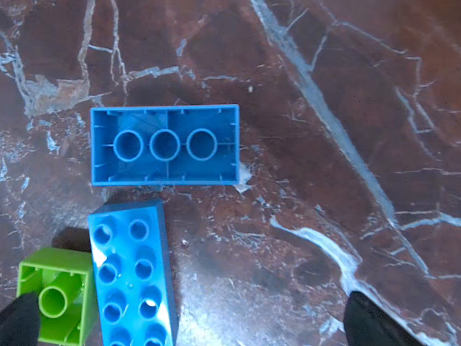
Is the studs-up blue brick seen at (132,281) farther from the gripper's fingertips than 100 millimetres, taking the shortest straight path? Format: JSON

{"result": false}

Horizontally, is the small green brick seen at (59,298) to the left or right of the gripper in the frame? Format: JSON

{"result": "left"}

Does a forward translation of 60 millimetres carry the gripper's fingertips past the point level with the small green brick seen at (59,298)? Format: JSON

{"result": true}

